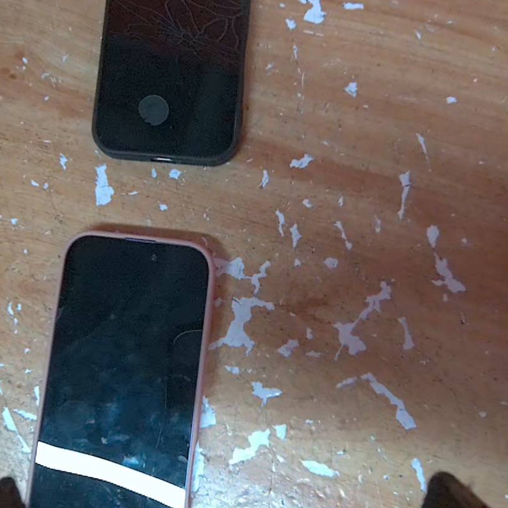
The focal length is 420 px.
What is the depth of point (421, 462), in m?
0.194
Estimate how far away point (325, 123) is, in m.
0.214
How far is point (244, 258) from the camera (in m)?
0.209
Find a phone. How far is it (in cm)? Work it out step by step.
Location: (117, 417)
Endpoints: (39, 405), (197, 424)
Size in the image = sqrt((197 - 39)^2 + (424 - 405)^2) = 159 px
Actual size ≈ 7.5 cm
Depth = focal length * actual size / size in the image = 420 * 7.5 / 159 = 19.8 cm
